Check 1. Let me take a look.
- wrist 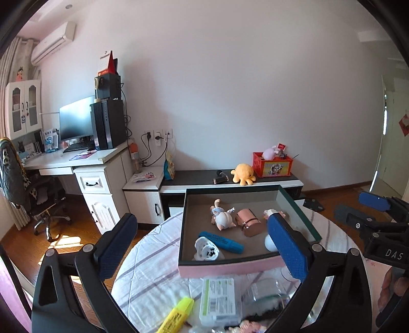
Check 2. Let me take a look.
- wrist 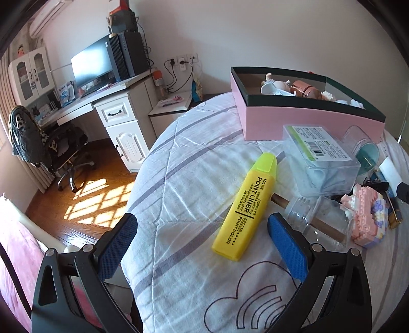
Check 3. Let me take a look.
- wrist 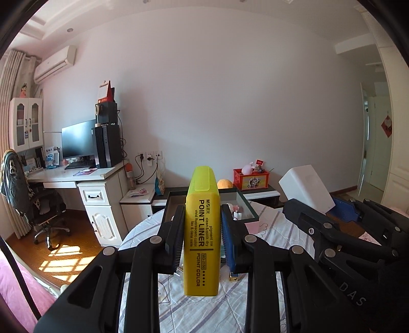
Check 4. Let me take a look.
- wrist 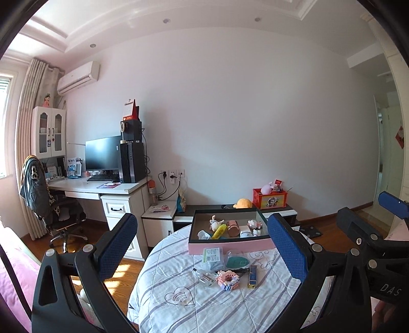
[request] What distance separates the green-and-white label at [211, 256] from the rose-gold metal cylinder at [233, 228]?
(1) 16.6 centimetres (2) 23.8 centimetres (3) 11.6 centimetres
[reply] (1)
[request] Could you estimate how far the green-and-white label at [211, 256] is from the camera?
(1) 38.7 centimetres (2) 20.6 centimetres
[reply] (1)
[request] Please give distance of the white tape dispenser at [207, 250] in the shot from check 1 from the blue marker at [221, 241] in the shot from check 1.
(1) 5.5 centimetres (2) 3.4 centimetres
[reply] (1)
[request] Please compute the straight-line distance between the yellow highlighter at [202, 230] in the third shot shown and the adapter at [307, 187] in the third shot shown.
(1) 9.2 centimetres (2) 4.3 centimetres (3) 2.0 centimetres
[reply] (1)
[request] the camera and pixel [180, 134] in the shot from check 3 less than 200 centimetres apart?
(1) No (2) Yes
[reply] (2)
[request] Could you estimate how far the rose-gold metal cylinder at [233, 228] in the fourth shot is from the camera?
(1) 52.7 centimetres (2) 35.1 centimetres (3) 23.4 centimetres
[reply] (1)
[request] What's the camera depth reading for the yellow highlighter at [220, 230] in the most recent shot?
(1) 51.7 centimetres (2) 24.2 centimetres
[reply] (1)
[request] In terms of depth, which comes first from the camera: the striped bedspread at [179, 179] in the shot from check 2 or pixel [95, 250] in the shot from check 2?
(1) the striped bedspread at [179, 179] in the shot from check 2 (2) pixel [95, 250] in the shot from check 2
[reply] (2)
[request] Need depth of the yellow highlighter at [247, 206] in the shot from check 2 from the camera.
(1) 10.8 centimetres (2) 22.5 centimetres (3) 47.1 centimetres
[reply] (1)
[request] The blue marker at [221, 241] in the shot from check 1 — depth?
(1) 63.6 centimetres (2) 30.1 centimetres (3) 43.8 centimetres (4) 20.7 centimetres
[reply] (2)
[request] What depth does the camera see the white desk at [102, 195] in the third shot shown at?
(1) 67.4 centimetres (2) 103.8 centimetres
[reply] (2)
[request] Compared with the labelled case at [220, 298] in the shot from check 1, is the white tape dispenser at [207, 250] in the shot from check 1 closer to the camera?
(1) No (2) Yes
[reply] (1)
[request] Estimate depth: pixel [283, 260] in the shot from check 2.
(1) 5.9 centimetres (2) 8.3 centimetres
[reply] (2)
